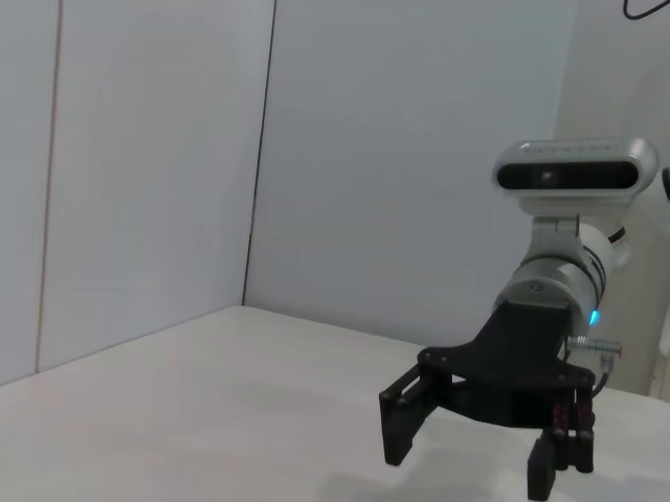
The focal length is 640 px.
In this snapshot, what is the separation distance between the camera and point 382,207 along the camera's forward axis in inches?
34.76

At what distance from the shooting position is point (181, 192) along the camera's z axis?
0.748 meters

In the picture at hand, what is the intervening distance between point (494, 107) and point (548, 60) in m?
0.085

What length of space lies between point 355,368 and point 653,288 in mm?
1233

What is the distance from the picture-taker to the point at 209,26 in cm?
74.4

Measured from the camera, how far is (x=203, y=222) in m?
0.806

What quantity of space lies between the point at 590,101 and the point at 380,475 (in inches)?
55.64

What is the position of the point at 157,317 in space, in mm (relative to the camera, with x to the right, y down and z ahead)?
(-198, 74, 744)

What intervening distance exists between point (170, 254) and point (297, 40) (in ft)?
1.184

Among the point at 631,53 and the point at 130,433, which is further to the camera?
the point at 631,53

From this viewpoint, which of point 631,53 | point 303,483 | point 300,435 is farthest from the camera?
point 631,53

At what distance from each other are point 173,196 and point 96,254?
0.136m

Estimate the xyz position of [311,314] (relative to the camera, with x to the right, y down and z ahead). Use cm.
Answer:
(-2.4, 8.7, 91.5)

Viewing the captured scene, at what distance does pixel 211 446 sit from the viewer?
49.9cm

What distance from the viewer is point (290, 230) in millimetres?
919

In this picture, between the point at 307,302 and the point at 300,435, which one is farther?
the point at 307,302

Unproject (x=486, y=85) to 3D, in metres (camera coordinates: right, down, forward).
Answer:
(0.207, -0.221, 0.839)

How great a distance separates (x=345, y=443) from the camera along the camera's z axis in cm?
53.3

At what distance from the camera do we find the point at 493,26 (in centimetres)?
82.8

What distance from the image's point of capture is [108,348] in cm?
66.9

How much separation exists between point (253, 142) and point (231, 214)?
11.0cm

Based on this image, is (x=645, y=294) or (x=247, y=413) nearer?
(x=247, y=413)

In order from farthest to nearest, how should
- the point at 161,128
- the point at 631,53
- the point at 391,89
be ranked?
the point at 631,53, the point at 391,89, the point at 161,128
